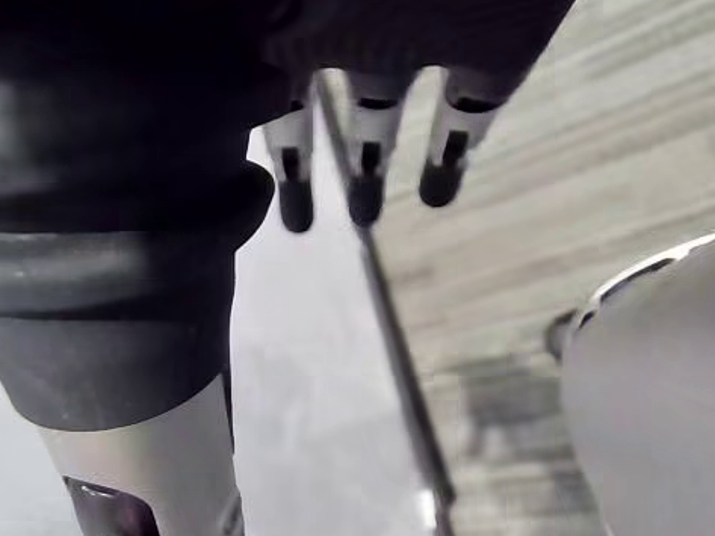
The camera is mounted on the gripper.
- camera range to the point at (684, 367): 14.5 centimetres
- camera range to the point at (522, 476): 60.2 centimetres
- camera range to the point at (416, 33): 7.0 centimetres
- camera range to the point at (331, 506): 41.2 centimetres
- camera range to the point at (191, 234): 5.5 centimetres
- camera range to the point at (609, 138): 56.0 centimetres
